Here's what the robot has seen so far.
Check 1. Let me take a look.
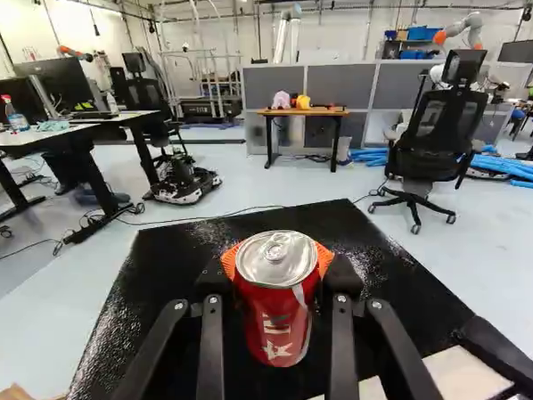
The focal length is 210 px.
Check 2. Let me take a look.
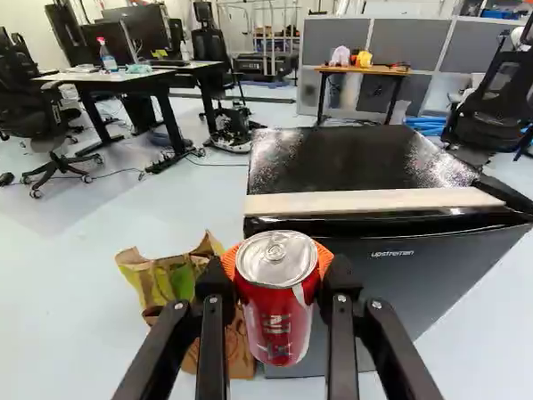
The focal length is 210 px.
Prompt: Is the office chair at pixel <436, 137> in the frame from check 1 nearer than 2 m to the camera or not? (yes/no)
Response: Yes

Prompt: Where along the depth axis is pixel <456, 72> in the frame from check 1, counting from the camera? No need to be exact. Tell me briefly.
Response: Depth: 1.2 m.

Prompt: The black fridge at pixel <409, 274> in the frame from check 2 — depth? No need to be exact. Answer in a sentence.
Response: It's roughly 0.4 m from the lens.

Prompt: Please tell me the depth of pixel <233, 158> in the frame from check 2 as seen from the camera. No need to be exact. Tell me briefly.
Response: 2.3 m or so.

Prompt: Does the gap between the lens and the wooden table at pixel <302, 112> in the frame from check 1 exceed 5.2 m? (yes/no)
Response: No

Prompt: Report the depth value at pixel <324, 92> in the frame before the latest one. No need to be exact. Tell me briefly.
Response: Roughly 2.8 m.

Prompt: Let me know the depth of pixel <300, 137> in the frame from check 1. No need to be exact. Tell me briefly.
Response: About 3.1 m from the camera.

